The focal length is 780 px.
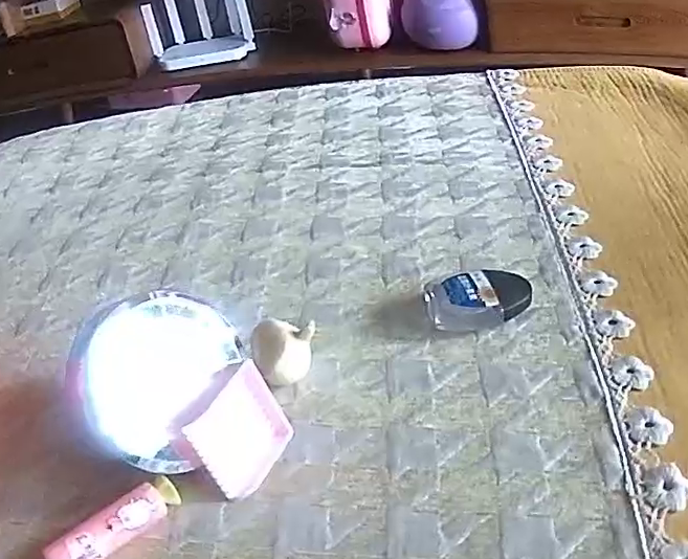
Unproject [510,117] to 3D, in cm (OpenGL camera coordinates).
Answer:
(12.8, 12.4, -57.8)

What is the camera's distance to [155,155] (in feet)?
1.993

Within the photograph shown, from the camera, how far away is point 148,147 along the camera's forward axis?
2.044 feet

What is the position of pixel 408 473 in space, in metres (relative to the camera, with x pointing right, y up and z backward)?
(0.027, -0.076, -0.305)

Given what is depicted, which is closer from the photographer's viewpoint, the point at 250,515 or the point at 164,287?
the point at 250,515

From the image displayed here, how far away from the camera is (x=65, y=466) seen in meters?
0.332

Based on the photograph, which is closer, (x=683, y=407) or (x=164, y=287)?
(x=683, y=407)

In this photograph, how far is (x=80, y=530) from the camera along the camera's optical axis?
278mm

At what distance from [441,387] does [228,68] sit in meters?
1.584

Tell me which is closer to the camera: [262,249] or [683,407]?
[683,407]

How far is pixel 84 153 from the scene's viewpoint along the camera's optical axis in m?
0.626

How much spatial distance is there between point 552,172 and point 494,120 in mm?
92

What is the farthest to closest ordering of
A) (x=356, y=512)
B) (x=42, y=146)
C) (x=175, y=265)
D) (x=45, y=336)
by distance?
(x=42, y=146) > (x=175, y=265) > (x=45, y=336) > (x=356, y=512)

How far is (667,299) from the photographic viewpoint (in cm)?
38.0

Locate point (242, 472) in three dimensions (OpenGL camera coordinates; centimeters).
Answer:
(-4.0, -7.7, -30.4)

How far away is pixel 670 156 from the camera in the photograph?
0.510 meters

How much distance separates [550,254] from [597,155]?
136 millimetres

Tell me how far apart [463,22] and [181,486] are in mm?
1494

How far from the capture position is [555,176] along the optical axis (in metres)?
0.495

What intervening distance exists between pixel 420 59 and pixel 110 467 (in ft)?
4.831

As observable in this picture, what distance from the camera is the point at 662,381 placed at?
33.2 cm

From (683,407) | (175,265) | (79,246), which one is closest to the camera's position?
(683,407)

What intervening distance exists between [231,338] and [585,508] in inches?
6.23
